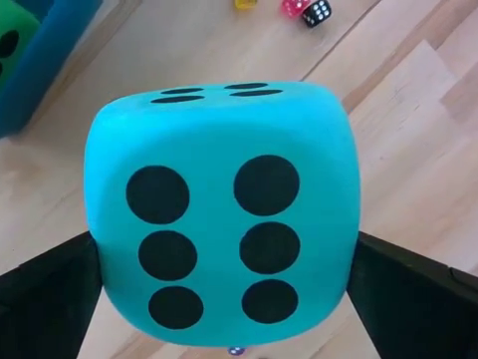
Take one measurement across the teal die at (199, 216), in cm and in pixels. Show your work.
Actual span ≈ 7.5 cm
Opposite edges: (89, 222), (358, 209)
Apparent span = √((358 − 89)² + (222 − 209)²) = 269 px
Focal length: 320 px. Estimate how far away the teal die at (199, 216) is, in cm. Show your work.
Depth = focal length × actual span ÷ apparent span = 320 × 7.5 ÷ 269 = 8.9 cm
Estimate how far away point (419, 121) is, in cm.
24.9
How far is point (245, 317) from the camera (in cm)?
9.8
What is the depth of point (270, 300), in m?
0.096
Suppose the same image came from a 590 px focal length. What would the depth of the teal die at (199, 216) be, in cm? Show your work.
Depth = focal length × actual span ÷ apparent span = 590 × 7.5 ÷ 269 = 16.4 cm
